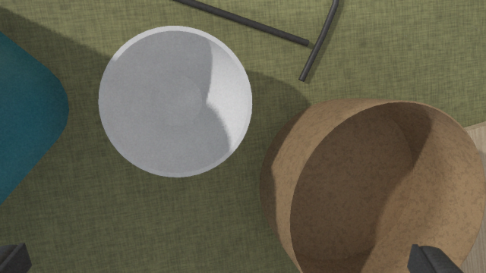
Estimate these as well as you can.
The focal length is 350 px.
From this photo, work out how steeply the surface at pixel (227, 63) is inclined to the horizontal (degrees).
Around 75 deg.
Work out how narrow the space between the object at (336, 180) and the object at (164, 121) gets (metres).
Around 0.033 metres.
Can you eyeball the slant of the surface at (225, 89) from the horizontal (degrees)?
Around 56 deg.
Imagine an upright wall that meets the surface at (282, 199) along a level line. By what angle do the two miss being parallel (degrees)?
Around 0 deg.
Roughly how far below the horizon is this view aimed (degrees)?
Around 75 deg.
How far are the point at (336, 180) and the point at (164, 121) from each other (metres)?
Around 0.147 metres.
